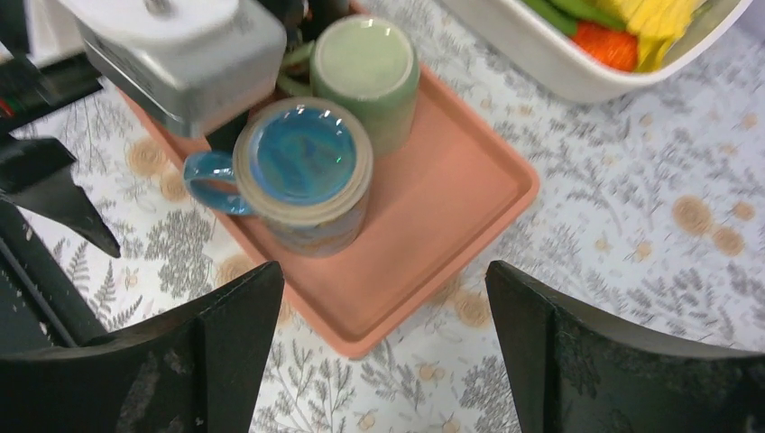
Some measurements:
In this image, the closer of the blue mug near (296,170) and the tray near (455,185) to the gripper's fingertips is the blue mug.
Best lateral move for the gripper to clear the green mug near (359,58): right.
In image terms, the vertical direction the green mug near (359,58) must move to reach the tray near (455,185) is down.
